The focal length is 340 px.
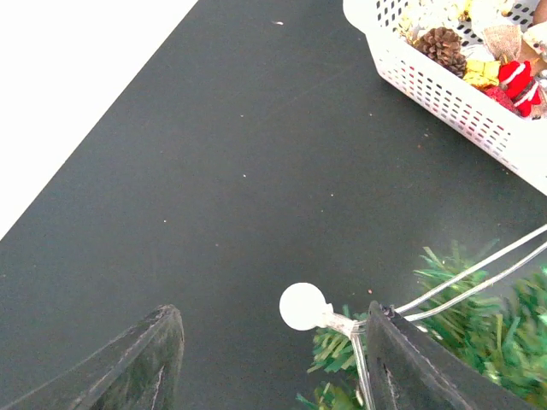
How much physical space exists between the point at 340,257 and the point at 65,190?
359 mm

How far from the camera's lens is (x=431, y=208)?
0.34m

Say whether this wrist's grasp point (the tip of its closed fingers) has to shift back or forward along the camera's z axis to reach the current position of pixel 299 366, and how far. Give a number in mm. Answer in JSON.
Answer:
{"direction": "forward", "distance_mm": 223}

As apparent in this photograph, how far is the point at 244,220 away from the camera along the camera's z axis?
1.232ft

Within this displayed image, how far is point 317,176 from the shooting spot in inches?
14.81

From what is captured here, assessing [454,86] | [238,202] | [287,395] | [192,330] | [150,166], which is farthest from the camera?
[150,166]

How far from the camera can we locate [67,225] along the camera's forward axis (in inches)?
16.36

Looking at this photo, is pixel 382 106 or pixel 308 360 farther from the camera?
pixel 382 106

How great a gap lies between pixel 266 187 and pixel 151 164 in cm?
15.3

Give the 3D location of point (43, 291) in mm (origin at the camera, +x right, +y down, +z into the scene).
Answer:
(-275, 100, 393)

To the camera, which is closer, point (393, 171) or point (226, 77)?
point (393, 171)

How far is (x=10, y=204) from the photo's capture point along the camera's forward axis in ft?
1.37

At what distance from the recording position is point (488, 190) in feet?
1.11

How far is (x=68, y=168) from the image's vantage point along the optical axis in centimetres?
44.2

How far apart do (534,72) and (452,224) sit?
18.2 centimetres

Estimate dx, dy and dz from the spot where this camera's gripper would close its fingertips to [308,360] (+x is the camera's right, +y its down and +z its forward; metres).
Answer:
(0.031, 0.113, 0.223)

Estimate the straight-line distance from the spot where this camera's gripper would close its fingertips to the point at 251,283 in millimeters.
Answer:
262

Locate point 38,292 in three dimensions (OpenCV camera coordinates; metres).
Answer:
(-0.282, 0.101, 0.394)

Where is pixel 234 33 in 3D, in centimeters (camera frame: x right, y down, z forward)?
(-5.6, -24.2, 46.4)

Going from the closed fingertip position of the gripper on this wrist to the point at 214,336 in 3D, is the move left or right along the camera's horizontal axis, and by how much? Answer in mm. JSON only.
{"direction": "left", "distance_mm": 62}

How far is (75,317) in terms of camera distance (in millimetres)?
376

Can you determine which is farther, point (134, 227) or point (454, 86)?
point (134, 227)

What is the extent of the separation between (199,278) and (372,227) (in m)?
0.19

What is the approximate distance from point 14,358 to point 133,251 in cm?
17.6

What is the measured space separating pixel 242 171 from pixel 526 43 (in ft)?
1.11

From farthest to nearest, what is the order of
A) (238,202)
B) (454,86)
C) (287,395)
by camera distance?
(238,202) > (287,395) > (454,86)

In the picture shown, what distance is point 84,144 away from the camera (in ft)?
1.48
